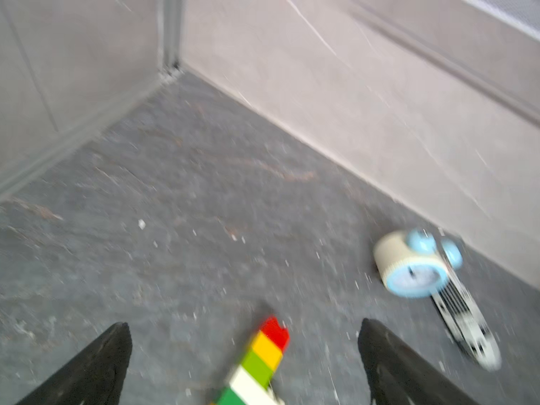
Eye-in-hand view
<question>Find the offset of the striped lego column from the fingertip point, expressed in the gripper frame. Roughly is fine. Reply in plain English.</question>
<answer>The striped lego column is 0 centimeters to the right, 18 centimeters down and 7 centimeters forward.</answer>
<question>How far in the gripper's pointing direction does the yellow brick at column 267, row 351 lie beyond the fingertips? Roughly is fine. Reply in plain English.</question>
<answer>About 10 centimeters, forward only.</answer>
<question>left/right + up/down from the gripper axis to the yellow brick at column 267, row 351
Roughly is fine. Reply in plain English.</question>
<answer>Jog 3 centimeters to the right and 17 centimeters down.</answer>
